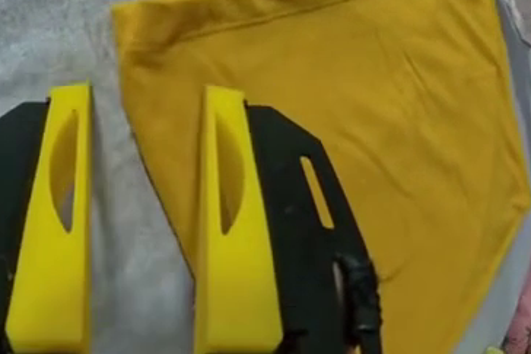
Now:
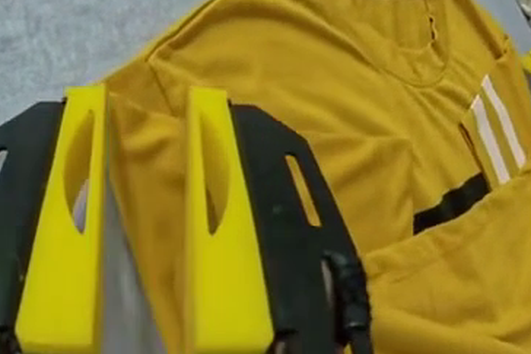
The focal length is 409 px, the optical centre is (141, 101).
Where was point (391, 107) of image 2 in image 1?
[401, 84]
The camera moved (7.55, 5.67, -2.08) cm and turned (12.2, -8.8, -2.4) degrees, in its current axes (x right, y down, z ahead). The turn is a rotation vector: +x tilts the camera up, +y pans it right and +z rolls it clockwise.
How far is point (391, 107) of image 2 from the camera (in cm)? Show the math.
Match in image 1: (401, 84)
Lens distortion: too large to triangulate
Depth by eye ≈ 30.7 cm
